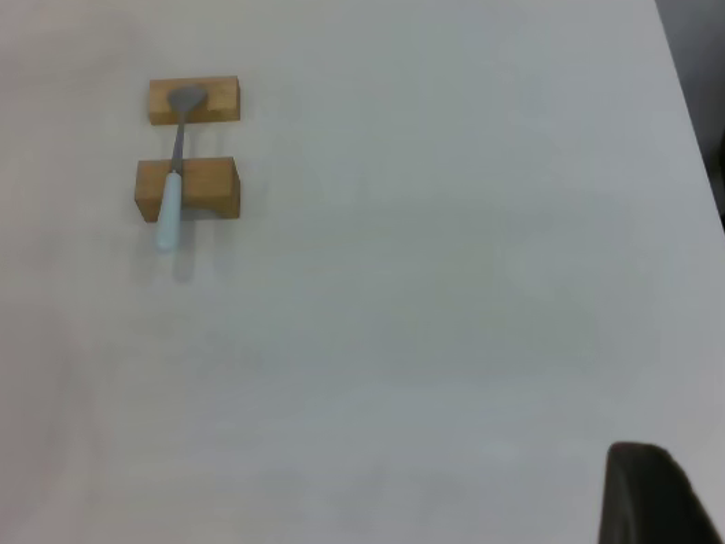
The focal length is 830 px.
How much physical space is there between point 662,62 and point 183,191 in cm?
35.3

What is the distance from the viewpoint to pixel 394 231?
53.8cm

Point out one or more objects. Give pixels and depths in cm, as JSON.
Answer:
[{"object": "spoon", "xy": [172, 183], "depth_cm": 50.8}]

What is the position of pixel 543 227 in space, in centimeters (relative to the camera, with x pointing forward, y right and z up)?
(53.8, 11.7, 2.9)

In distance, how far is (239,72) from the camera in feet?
1.98

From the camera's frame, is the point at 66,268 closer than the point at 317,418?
No

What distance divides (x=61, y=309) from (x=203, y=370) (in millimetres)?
98

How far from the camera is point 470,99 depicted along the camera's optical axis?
589mm

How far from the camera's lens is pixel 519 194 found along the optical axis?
1.806 ft

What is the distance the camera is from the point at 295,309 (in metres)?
0.51

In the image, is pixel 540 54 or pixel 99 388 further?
pixel 540 54

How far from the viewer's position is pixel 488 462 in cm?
46.6

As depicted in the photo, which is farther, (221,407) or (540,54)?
(540,54)

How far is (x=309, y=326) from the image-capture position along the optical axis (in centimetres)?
50.7

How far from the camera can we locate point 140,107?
588 mm

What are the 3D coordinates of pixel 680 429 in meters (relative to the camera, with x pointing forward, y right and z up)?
(0.473, 0.180, -0.089)

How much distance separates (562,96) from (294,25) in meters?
0.20

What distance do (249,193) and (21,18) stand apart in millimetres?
235
